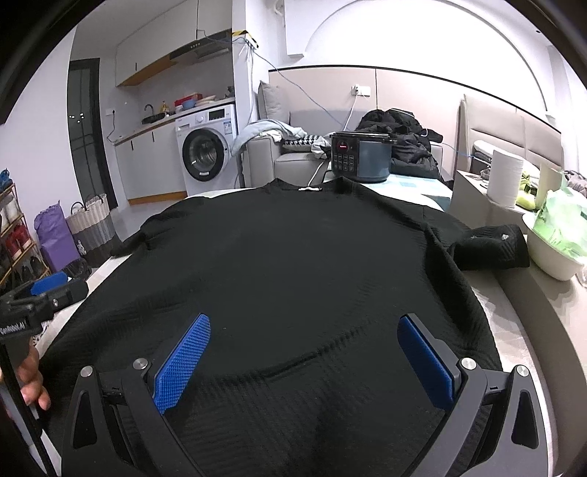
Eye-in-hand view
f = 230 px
What is the distance between the camera and the dark rice cooker at (361, 157)?
=> 93 cm.
Does the gap between the lens and the spot at (136, 101) exceed 540 cm?
=> No.
Does the spot at (168, 239) fall at a range of less than 70 cm from the camera?
=> Yes.
